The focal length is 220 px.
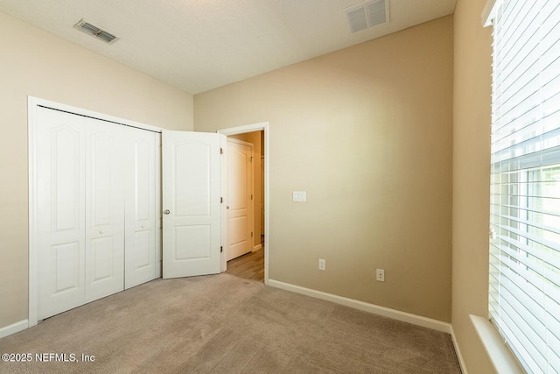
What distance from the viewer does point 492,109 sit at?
1106mm

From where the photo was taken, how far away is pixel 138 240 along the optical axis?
9.97 ft

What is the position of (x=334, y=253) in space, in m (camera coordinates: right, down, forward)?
(0.63, 0.76, 2.54)

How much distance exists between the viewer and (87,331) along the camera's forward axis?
2.04m

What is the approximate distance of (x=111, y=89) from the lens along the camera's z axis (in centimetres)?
275

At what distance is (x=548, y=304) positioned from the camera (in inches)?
27.5

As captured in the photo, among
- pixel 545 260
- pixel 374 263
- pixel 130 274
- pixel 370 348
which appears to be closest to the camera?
pixel 545 260

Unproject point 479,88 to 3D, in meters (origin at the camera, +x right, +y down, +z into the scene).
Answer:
(1.16, -0.58, 1.29)

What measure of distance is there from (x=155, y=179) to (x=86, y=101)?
3.90 feet

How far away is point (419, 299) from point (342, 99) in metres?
2.18

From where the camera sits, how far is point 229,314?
2.28 m

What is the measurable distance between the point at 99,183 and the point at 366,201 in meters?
3.09

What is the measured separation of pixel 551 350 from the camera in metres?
0.66

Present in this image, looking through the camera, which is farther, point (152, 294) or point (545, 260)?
point (152, 294)

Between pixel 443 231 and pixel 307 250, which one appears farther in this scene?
pixel 307 250

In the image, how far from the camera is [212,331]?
2.02 m

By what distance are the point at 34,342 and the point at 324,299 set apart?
2.70m

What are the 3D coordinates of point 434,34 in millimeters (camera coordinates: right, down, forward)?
(1414, -1394, 2029)

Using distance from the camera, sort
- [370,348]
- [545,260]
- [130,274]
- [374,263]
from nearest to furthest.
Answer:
[545,260] → [370,348] → [374,263] → [130,274]

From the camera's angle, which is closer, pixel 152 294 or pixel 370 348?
pixel 370 348

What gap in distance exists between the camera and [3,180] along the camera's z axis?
1.98 metres

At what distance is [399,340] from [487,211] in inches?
54.6

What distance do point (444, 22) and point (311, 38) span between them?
1.19 meters
